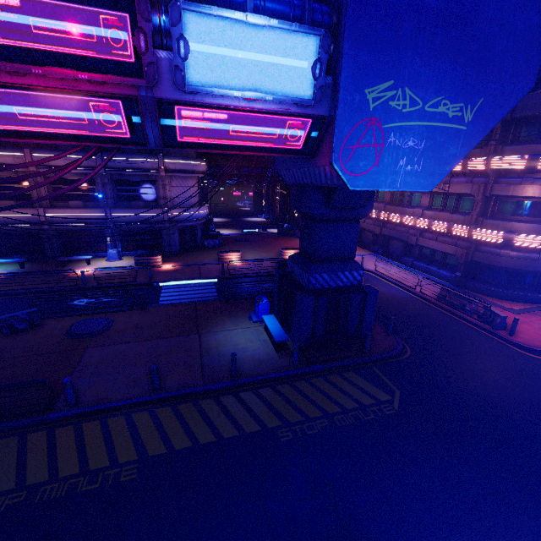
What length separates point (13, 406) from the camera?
9.25m

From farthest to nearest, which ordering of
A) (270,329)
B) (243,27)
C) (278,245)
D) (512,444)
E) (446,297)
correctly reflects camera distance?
(278,245)
(446,297)
(270,329)
(512,444)
(243,27)

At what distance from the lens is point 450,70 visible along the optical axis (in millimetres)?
8102

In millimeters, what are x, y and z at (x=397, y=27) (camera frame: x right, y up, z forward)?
(3428, 6549, 7289)

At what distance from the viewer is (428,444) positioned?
8547 mm

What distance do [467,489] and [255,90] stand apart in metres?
11.9

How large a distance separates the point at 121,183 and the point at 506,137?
98.8 feet

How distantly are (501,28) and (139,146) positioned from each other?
37.0ft

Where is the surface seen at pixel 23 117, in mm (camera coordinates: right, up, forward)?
(-5877, 3627, 6430)

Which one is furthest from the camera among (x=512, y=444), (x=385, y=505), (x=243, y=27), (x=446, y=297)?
(x=446, y=297)

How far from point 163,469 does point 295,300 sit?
7765 millimetres

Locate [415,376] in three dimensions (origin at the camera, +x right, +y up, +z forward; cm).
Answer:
(618, -452, 1153)

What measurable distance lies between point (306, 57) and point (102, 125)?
545 centimetres

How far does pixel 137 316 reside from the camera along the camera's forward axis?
50.4 feet

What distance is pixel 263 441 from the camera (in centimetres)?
847

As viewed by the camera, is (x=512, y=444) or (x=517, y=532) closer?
(x=517, y=532)

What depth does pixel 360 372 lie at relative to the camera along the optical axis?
11.7m

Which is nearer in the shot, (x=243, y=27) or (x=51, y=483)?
(x=243, y=27)

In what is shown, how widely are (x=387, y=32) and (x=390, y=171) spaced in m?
3.56

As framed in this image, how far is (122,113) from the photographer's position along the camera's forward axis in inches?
266

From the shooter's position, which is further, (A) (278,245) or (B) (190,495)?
(A) (278,245)

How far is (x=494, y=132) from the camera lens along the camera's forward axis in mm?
17938

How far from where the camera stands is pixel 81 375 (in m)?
10.7
